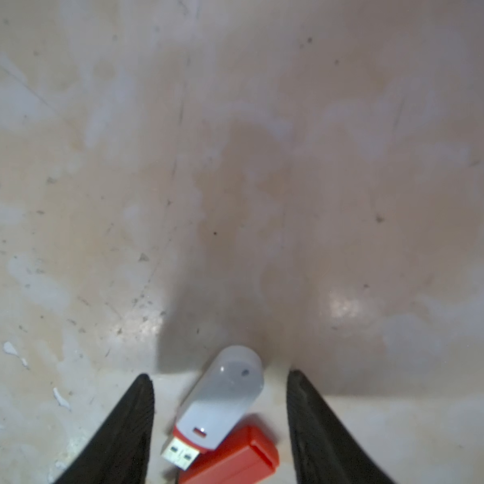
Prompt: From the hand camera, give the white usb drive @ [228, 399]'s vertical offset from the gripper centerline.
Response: down: 0.3 inches

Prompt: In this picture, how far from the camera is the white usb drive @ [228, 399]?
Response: approx. 4.0 inches

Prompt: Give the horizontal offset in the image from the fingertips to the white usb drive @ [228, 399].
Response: right: 0.1 inches

